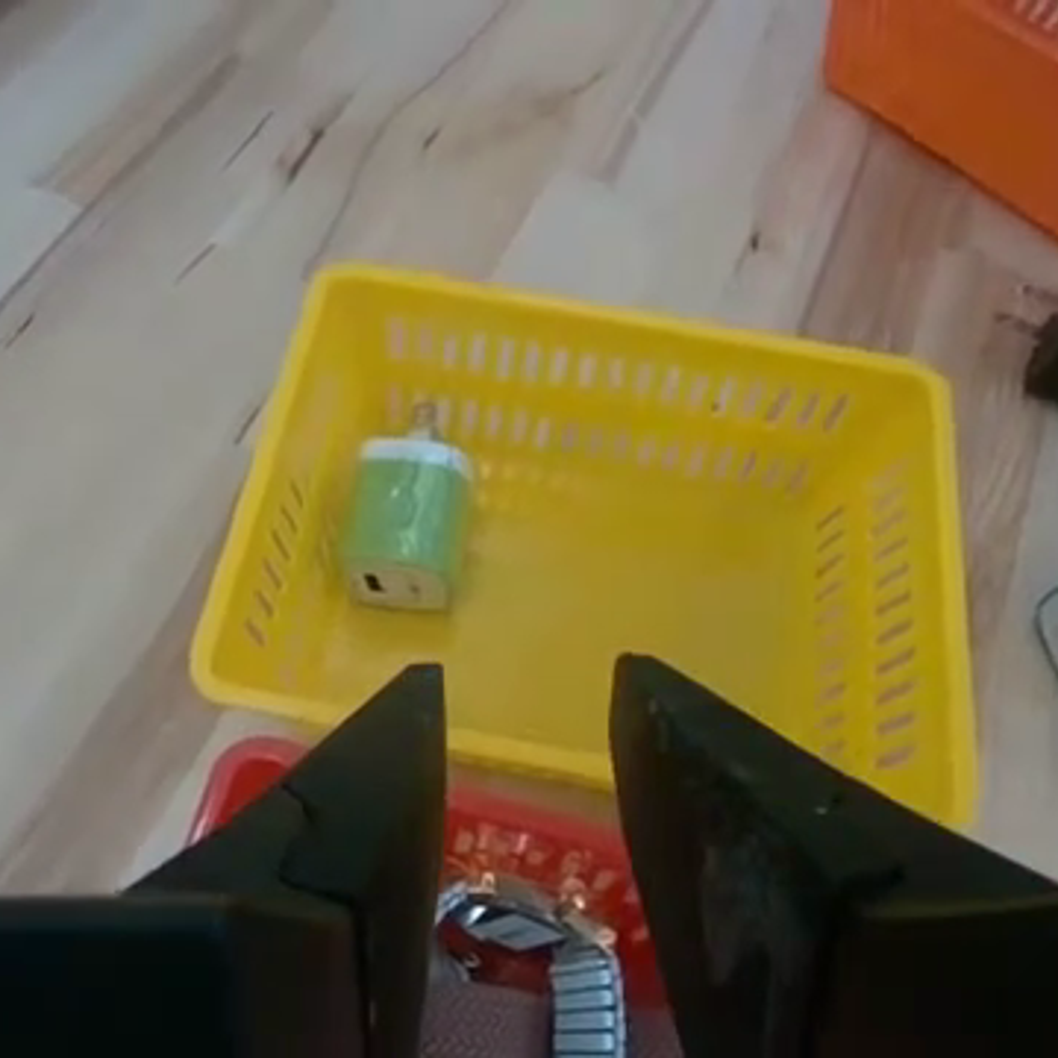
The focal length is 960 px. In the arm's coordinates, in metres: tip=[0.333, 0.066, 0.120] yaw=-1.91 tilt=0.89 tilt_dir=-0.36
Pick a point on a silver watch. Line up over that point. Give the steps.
Silver watch: pixel (509, 938)
Where the gripper would land: (495, 856)
Error right in the image ≈ 0.004 m
Error up in the image ≈ -0.010 m
Image right, in the arm's axes = (cos(yaw), sin(yaw)) = (cos(-1.91), sin(-1.91)) = (-0.333, -0.943)
Image up, in the arm's axes = (-sin(yaw), cos(yaw)) = (0.943, -0.333)
Move = error right × image right + error up × image up = 0.004 × (-0.333, -0.943) + (-0.010) × (0.943, -0.333) = (-0.011, 0.000) m
New position = tip + move = (0.333, 0.066) + (-0.011, 0.000) = (0.322, 0.066) m
Distance to move = √((-0.011)² + 0.000²) = 0.011 m
Already lined up (within 0.02 m)? 0.011 < 0.02, so yes
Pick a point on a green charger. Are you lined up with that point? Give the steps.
Green charger: pixel (407, 521)
Where the gripper would land: (495, 856)
Error right in the image ≈ -0.018 m
Error up in the image ≈ 0.082 m
Image right, in the arm's axes = (cos(yaw), sin(yaw)) = (cos(-1.91), sin(-1.91)) = (-0.333, -0.943)
Image up, in the arm's axes = (-sin(yaw), cos(yaw)) = (0.943, -0.333)
Move = error right × image right + error up × image up = -0.018 × (-0.333, -0.943) + 0.082 × (0.943, -0.333) = (0.083, -0.010) m
New position = tip + move = (0.333, 0.066) + (0.083, -0.010) = (0.416, 0.056) m
Distance to move = √(0.083² + (-0.010)²) = 0.084 m
Lined up (within 0.02 m)? 0.084 ≥ 0.02, so no
